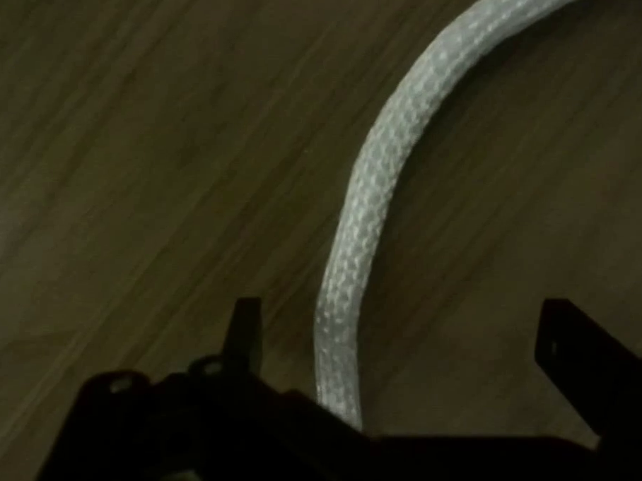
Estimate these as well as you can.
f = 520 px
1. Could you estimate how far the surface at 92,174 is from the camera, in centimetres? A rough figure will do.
16 centimetres
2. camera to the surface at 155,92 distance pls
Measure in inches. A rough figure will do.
6 inches
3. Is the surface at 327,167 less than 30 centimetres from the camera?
Yes
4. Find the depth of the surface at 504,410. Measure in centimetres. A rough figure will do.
19 centimetres
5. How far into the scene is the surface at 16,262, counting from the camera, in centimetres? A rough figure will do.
16 centimetres
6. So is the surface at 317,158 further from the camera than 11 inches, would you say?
No
